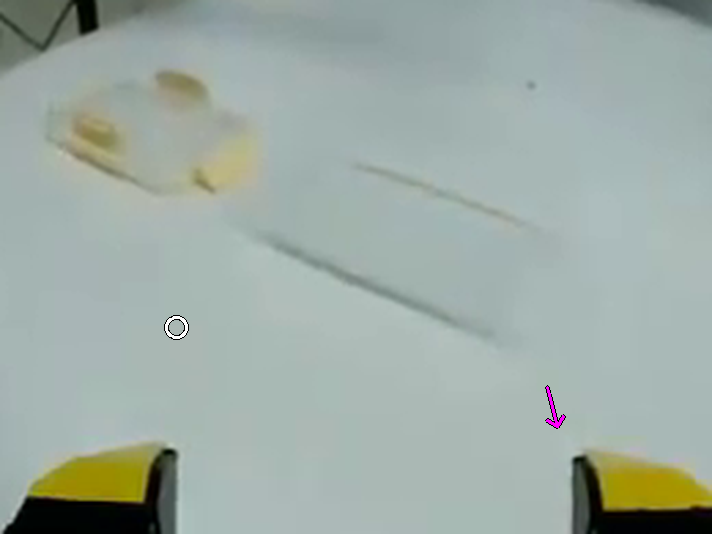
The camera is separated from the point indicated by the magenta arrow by 0.266 m.
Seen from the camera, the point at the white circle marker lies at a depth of 0.300 m.
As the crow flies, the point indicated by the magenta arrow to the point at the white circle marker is 0.201 m.
